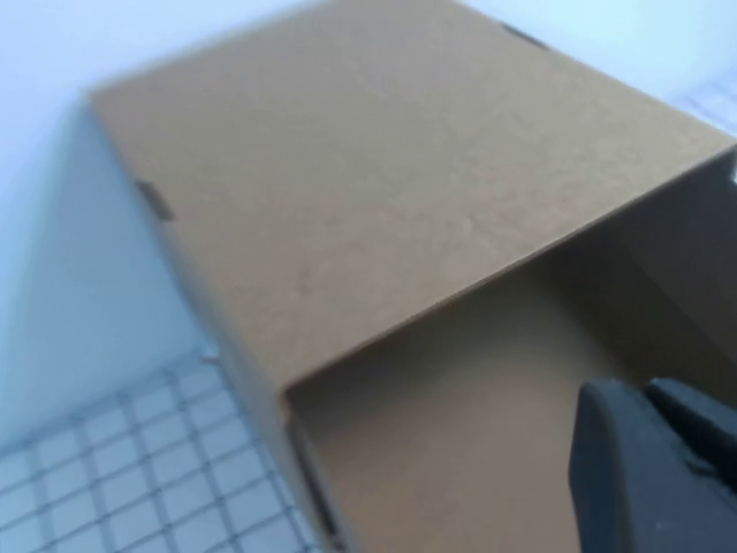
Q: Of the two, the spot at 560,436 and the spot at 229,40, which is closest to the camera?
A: Closer: the spot at 560,436
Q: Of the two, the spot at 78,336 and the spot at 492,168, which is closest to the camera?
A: Closer: the spot at 492,168
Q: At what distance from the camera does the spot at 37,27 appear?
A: About 464 millimeters from the camera.
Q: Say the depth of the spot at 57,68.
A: 485 millimeters.
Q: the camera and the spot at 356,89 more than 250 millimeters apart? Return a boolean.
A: True
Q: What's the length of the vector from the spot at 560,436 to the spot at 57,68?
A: roughly 422 millimeters
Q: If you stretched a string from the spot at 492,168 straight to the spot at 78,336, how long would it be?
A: ~414 millimeters
